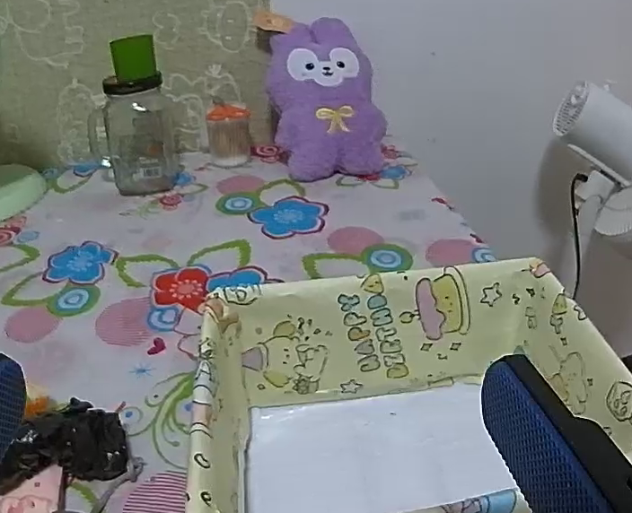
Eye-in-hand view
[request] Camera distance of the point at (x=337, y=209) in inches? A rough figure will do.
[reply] The image puts the point at (x=337, y=209) at a depth of 23 inches.
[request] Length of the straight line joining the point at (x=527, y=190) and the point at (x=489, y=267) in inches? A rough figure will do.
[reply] In the real scene, the point at (x=527, y=190) and the point at (x=489, y=267) are separated by 26 inches, point to point.
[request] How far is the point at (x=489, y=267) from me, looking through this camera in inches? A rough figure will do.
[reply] The camera's distance to the point at (x=489, y=267) comes out to 12 inches.
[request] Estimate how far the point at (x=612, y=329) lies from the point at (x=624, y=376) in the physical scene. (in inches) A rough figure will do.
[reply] Measured in 3D, the distance from the point at (x=624, y=376) to the point at (x=612, y=329) is 42 inches.
